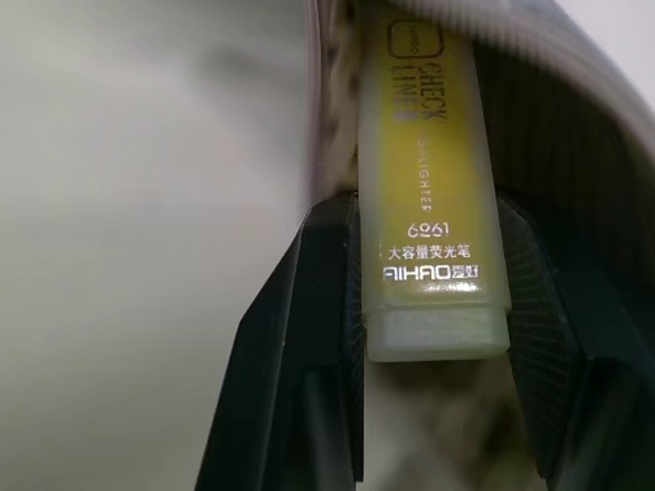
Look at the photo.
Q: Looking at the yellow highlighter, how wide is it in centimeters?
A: 2.3
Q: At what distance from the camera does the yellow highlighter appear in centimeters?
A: 8.8
